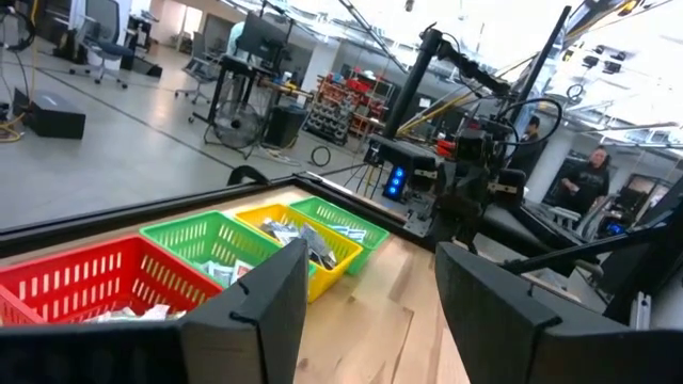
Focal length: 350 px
**Question:** Would the red basket at (x=72, y=286) remain out ahead of the end effector after it moves 7 centimetres forward? Answer yes or no.
**Answer:** yes

**Question:** What vertical jog, in the gripper's own frame, puts the fingertips in line with the red basket at (x=72, y=286), in centimetres? Positive means up.
**Answer:** -10.8

**Question:** Estimate the left/right move needed to align the gripper with the red basket at (x=72, y=286). I need it in centimetres. Positive means right.
**Answer:** -23.0

